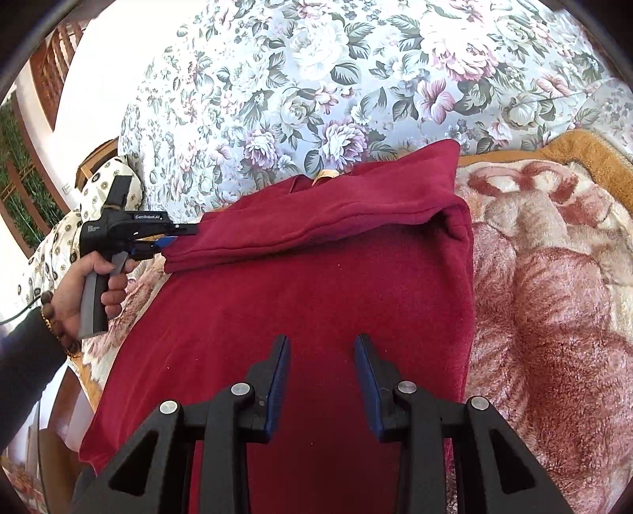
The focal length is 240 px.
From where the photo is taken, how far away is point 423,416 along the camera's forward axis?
60 millimetres

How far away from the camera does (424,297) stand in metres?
0.12

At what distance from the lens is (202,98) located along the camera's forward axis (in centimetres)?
38.7

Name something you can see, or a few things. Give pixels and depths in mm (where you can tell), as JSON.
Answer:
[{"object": "floral bedspread", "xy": [317, 79], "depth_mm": 288}, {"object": "spotted pillow", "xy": [59, 245]}, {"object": "dark red sweater", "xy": [317, 316], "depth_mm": 144}, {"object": "plush pink-and-cream blanket", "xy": [554, 297]}]

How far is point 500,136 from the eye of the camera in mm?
214

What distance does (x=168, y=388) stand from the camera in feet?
0.49

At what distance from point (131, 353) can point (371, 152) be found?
1.353 ft

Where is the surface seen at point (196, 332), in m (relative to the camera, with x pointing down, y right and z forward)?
(0.043, -0.102, 0.183)

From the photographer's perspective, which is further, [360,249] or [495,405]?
[360,249]

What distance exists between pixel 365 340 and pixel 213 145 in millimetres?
509

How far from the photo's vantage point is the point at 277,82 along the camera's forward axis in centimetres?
31.5

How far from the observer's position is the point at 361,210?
0.15m

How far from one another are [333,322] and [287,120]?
1.166ft

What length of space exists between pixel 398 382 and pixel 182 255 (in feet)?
0.96

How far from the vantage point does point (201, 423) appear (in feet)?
0.20

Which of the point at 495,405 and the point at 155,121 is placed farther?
the point at 155,121

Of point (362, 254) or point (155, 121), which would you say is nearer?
point (362, 254)

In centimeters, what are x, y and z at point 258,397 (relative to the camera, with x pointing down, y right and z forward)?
(4.0, -2.0, 7.5)
